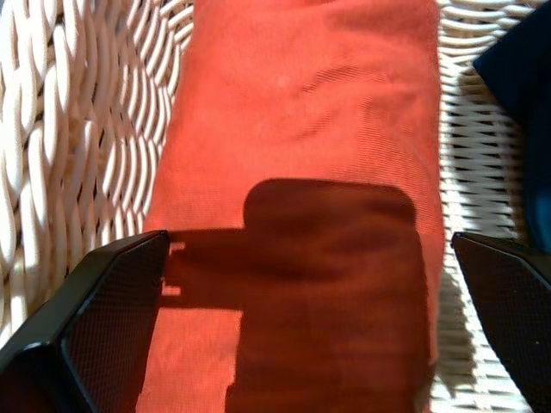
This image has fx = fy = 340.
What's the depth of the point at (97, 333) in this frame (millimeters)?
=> 69 millimetres.
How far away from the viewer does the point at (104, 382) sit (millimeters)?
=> 70 millimetres.
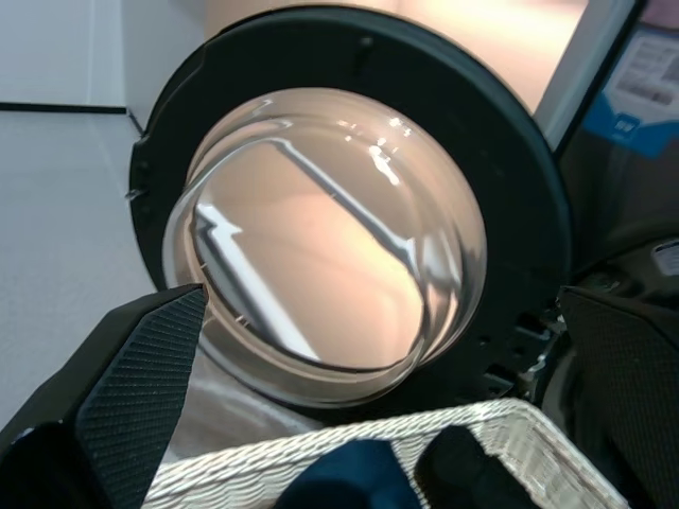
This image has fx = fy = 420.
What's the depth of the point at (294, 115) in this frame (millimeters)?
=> 308 millimetres.
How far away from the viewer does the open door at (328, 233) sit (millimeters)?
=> 339 millimetres.
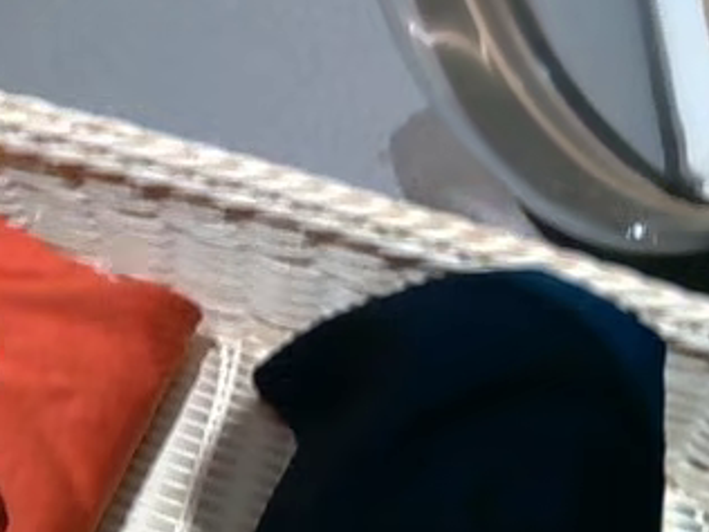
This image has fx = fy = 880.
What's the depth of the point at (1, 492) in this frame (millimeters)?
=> 219 millimetres.
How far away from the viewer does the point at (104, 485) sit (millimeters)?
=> 238 millimetres.
